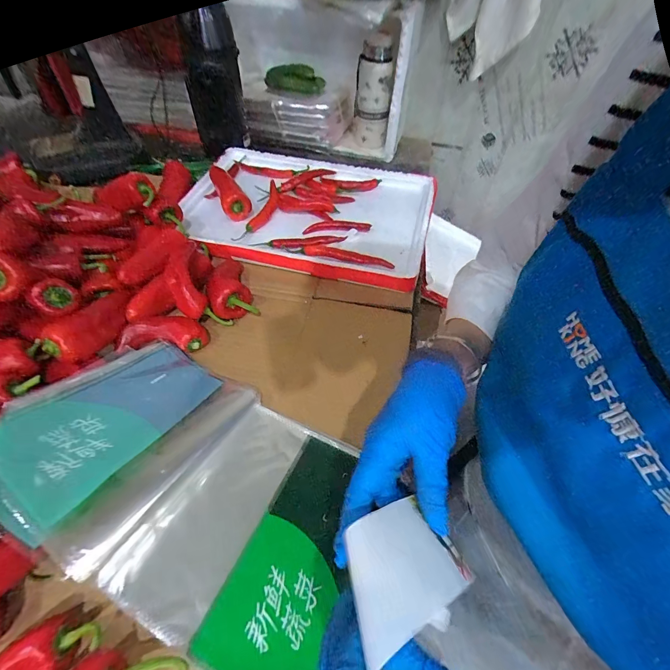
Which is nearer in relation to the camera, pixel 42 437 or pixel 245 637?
pixel 245 637

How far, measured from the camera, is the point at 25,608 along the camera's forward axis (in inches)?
10.85

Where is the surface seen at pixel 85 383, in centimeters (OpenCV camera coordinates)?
(-26.1, 5.1, 35.6)

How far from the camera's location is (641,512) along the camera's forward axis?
0.171 meters

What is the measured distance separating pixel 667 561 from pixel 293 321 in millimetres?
406

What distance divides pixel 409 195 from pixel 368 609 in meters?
0.619

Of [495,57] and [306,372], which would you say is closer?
[306,372]

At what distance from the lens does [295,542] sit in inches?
12.10

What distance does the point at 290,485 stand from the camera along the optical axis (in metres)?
0.338

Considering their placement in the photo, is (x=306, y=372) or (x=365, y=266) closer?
(x=306, y=372)

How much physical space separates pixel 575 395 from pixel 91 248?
591mm

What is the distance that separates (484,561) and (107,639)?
0.352 meters

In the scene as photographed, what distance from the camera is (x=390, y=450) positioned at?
0.857ft

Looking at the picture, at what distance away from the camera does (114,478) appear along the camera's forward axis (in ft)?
1.003

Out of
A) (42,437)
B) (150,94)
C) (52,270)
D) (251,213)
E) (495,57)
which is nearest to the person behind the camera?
(42,437)

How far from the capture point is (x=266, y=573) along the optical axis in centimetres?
29.1

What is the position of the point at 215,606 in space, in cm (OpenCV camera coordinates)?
(-9.7, 22.0, 27.5)

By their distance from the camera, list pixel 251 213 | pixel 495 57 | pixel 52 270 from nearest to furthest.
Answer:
pixel 52 270
pixel 251 213
pixel 495 57

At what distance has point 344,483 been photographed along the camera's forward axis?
1.116 feet

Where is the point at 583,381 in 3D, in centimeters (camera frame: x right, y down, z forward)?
(14.7, 2.8, 20.1)

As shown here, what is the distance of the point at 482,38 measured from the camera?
70.0 cm

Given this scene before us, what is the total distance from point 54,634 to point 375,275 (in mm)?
483

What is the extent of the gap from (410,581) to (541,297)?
0.668 ft
